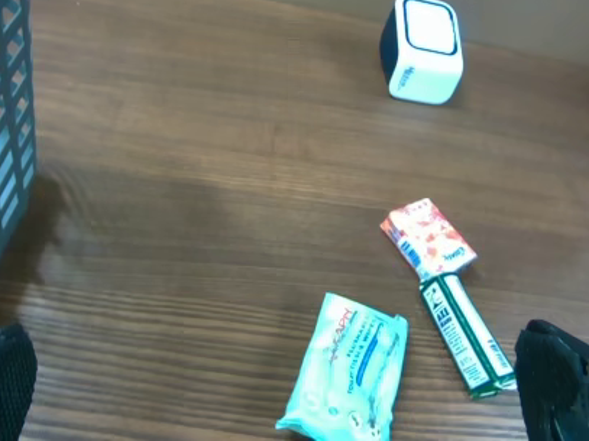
In reality, the green packet is 3.4 cm wide.
